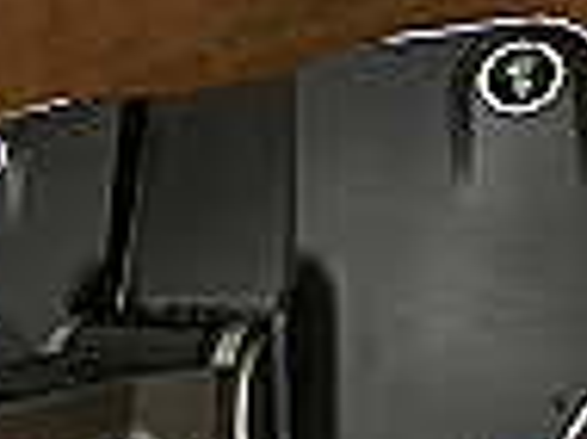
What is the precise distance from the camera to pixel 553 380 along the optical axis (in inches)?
16.07

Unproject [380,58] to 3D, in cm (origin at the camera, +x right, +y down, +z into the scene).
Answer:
(7.1, -13.6, 49.0)

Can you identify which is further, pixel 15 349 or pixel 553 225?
pixel 15 349

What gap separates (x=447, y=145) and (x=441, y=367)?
0.562 ft

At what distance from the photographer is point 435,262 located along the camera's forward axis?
443 millimetres

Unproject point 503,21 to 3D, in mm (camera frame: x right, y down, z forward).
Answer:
(162, -155, 466)

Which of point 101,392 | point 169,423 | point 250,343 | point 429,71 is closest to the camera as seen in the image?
point 101,392

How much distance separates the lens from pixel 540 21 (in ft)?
1.492

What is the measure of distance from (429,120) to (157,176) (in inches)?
11.07

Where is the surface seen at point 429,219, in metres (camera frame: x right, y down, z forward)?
(0.103, 0.000, 0.451)

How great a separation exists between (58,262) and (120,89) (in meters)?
0.409

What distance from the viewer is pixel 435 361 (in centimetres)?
42.7

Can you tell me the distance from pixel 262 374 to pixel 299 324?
6.4 centimetres

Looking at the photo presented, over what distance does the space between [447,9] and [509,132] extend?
310mm

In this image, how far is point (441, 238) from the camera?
447 mm

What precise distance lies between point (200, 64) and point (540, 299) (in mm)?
581

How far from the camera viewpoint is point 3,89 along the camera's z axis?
97.2cm

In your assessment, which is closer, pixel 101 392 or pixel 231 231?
pixel 101 392

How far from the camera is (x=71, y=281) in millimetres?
541

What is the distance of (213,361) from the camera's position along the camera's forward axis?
0.373 metres

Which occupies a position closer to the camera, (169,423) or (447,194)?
(169,423)

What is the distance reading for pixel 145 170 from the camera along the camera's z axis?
1.942 ft

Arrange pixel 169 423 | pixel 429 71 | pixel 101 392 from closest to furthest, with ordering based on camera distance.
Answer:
pixel 101 392 < pixel 169 423 < pixel 429 71
